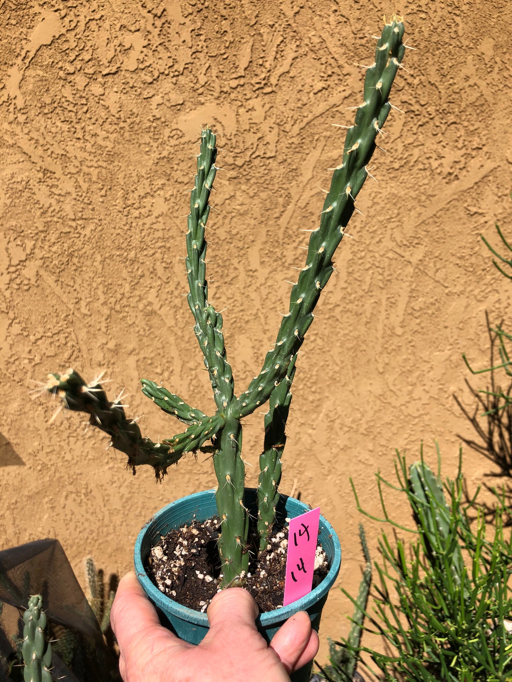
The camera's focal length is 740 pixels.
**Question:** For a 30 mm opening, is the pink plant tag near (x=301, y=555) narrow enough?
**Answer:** yes

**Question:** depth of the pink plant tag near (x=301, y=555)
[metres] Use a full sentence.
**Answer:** In camera coordinates, the pink plant tag near (x=301, y=555) has a depth of 0.382 m.

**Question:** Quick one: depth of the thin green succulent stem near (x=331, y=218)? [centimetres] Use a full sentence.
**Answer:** The thin green succulent stem near (x=331, y=218) lies at roughly 34.4 cm from the camera.

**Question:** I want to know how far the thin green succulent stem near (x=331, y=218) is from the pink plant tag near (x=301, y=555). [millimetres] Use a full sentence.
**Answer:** Between the thin green succulent stem near (x=331, y=218) and the pink plant tag near (x=301, y=555), the distance is 172 mm.

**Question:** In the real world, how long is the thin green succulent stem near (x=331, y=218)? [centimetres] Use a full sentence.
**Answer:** The estimated length of the thin green succulent stem near (x=331, y=218) is 19.8 cm.

